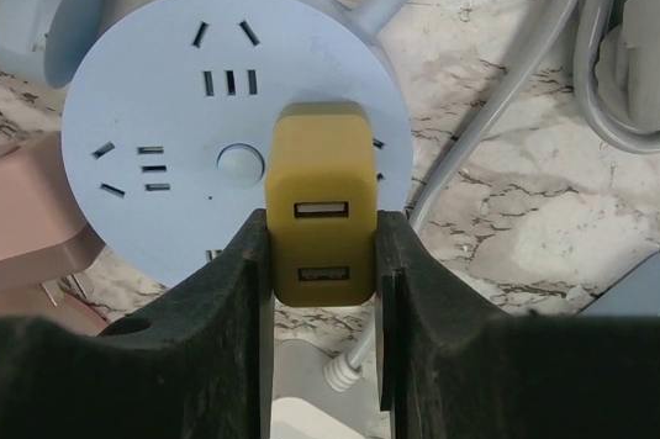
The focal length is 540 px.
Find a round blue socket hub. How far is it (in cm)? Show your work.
Location: (244, 46)
Edge pixels: (66, 172), (389, 65)
Size in the image = √((389 - 66)² + (172 - 65)²) = 340 px
True size ≈ 10.4 cm
Distance = focal length × true size / size in the image = 540 × 10.4 / 340 = 16.5 cm
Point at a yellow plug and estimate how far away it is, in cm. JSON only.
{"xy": [320, 178], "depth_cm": 12.3}
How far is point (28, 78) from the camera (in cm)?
15.1
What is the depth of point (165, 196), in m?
0.169
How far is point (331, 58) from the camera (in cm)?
15.3
